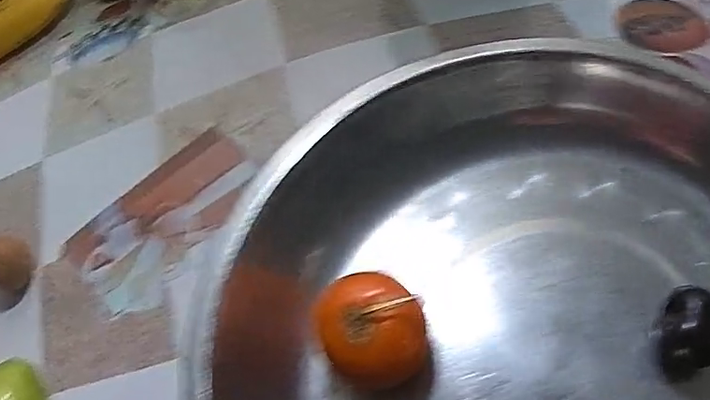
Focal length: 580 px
true width of the small orange near (369,321)	31 mm.
